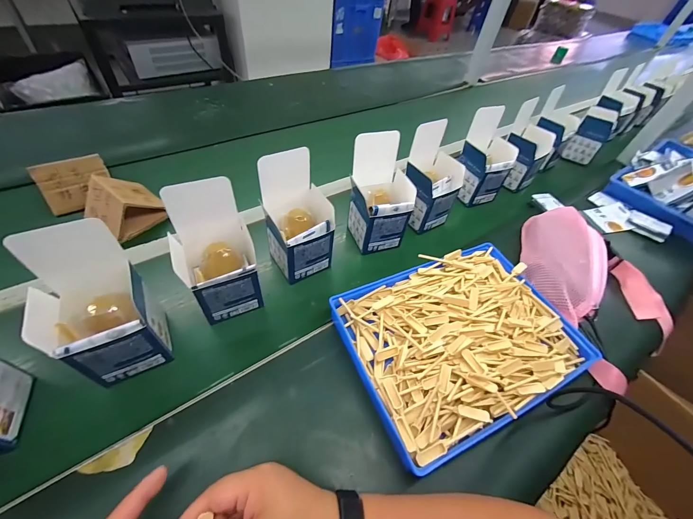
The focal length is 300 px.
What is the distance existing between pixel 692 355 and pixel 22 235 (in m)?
1.397

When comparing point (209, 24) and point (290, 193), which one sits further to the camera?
point (209, 24)

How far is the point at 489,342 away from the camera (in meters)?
0.401

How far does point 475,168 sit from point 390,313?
0.392 m

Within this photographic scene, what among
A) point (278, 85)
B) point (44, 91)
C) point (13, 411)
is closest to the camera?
point (13, 411)

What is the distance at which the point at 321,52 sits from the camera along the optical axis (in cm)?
214.9

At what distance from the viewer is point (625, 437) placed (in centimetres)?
83.0

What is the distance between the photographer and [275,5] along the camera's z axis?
1.824m

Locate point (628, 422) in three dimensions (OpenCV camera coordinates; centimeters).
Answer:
(77.3, 44.7, 82.3)

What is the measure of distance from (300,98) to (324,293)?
0.691m

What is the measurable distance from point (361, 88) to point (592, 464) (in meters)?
1.269

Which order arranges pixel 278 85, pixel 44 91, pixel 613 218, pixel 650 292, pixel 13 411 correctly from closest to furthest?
1. pixel 13 411
2. pixel 650 292
3. pixel 613 218
4. pixel 278 85
5. pixel 44 91

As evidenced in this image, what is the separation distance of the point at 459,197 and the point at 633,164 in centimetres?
48.4

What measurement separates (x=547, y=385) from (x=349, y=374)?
0.259 metres

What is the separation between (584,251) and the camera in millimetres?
521

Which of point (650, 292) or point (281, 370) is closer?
point (281, 370)

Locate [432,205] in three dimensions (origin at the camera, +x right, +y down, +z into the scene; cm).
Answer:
(15.9, -10.0, 55.6)

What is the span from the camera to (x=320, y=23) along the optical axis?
6.664 ft

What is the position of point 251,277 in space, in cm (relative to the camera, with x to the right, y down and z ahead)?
(-12.9, 2.4, 40.6)

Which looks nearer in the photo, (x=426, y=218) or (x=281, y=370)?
(x=281, y=370)

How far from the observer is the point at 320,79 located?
3.475 feet

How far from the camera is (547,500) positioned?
25.06 inches

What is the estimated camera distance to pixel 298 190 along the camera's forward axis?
0.471 m
